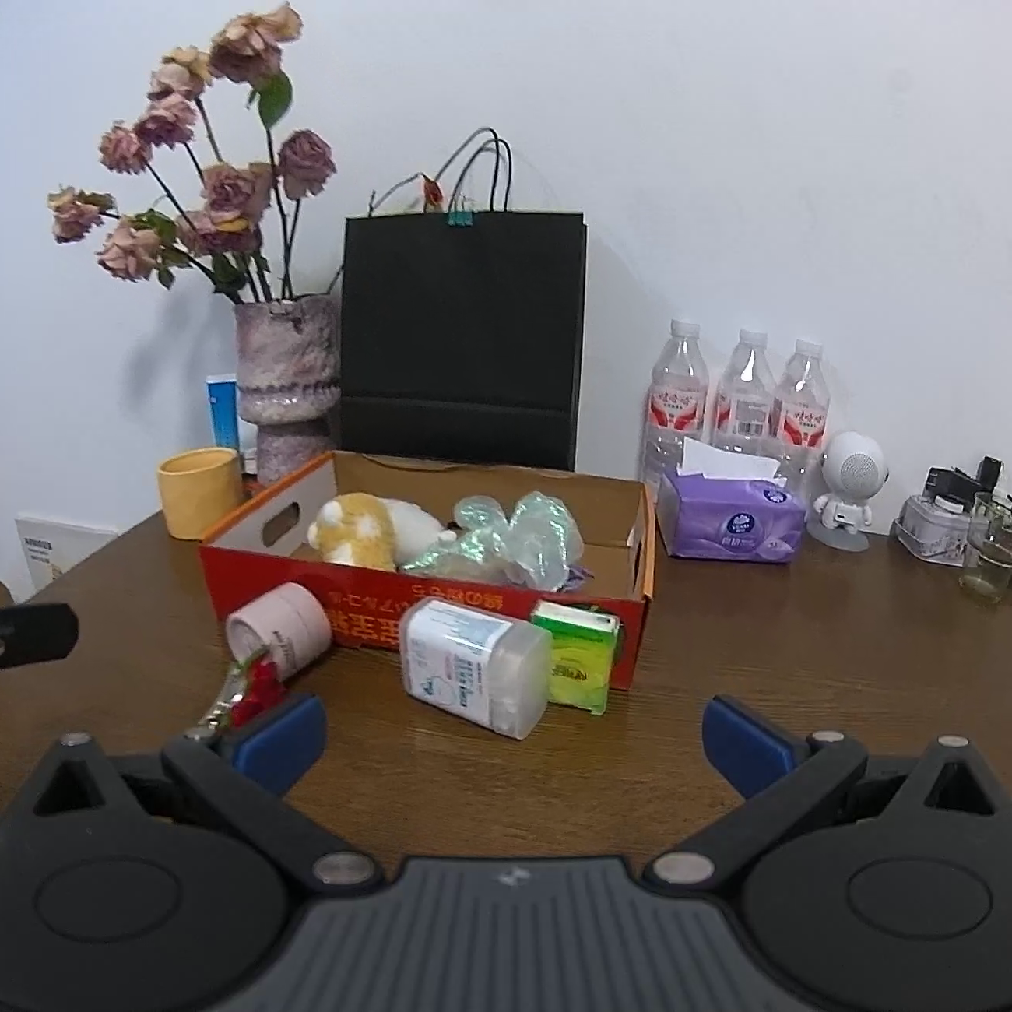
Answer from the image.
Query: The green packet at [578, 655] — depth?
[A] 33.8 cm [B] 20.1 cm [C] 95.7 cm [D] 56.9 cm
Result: A
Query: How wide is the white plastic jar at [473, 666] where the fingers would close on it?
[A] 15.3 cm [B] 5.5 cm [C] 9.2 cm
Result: C
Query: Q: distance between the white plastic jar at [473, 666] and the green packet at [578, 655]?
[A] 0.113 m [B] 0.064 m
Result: B
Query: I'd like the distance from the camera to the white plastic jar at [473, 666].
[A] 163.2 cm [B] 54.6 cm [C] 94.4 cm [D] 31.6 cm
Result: D
